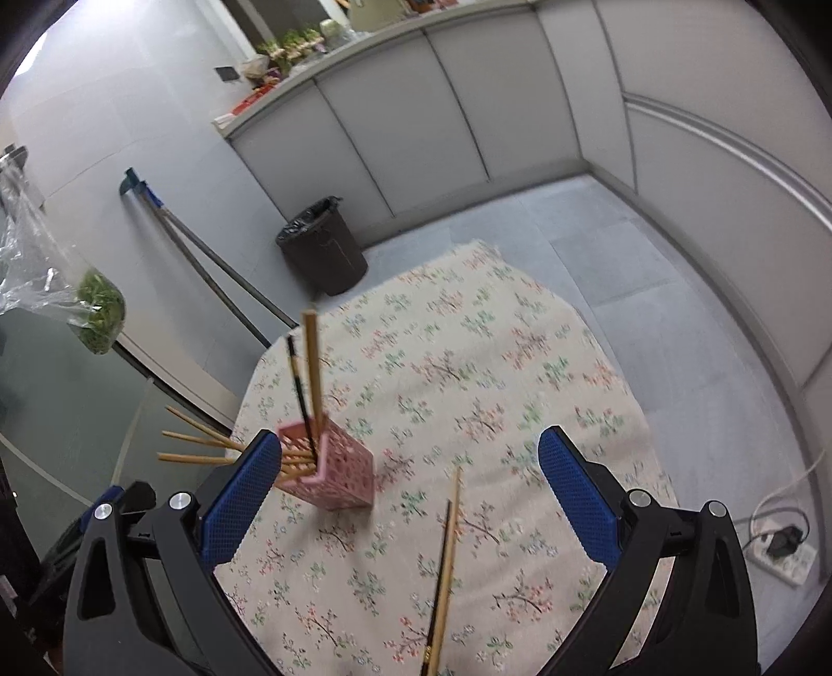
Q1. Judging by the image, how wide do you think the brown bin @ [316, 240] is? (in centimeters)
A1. Probably around 23 centimeters.

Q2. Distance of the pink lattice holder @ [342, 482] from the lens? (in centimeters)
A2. 30 centimeters.

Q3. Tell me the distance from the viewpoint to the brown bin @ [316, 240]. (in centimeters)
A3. 102 centimeters, roughly.

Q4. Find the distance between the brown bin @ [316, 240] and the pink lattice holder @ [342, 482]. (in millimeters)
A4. Just about 905 millimeters.

